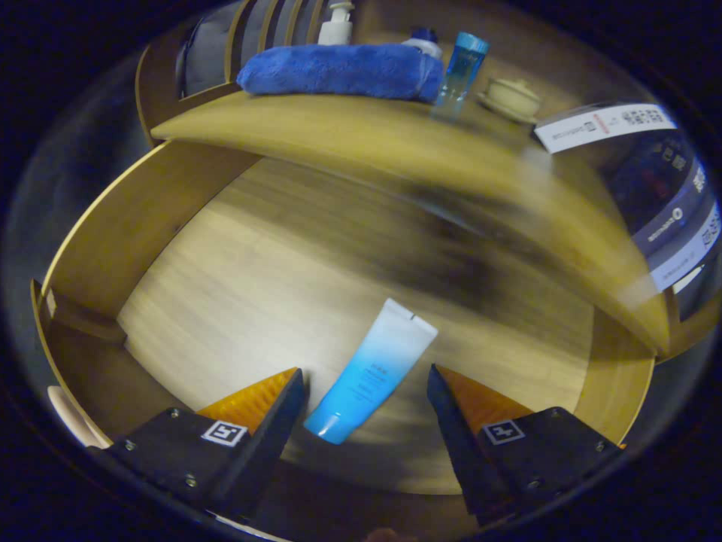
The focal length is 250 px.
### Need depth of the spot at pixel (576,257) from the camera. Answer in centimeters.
9.2 centimeters

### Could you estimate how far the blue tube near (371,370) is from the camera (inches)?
5.3 inches

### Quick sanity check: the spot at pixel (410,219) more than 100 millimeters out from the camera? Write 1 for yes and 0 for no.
1

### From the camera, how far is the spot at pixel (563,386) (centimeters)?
16.0 centimeters

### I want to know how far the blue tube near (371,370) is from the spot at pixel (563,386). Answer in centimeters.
21.7 centimeters

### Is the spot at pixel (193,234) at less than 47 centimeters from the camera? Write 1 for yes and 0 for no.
1

